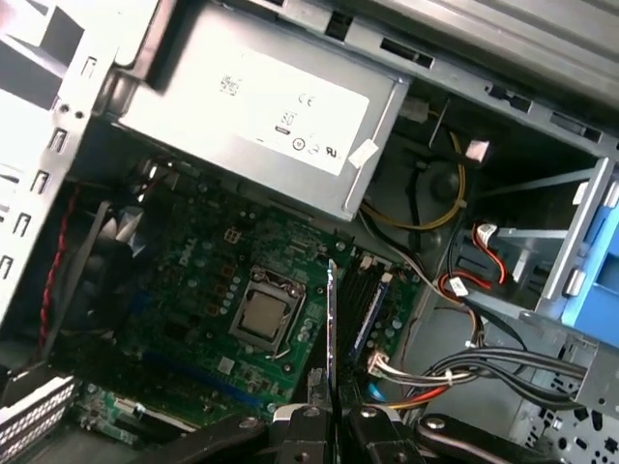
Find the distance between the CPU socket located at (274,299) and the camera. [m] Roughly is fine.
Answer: 0.33 m
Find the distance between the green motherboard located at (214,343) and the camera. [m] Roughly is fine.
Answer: 0.34 m
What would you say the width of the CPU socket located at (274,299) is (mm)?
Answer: 49 mm
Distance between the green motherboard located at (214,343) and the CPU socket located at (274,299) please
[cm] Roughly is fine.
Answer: 7 cm
